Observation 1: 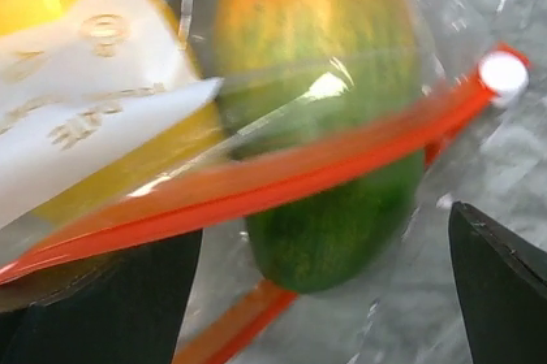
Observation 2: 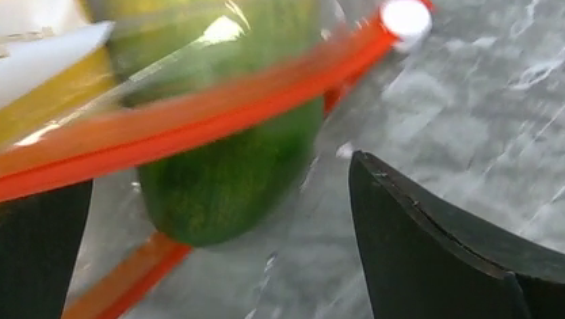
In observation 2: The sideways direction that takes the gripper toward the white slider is right.
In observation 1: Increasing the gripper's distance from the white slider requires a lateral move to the left.
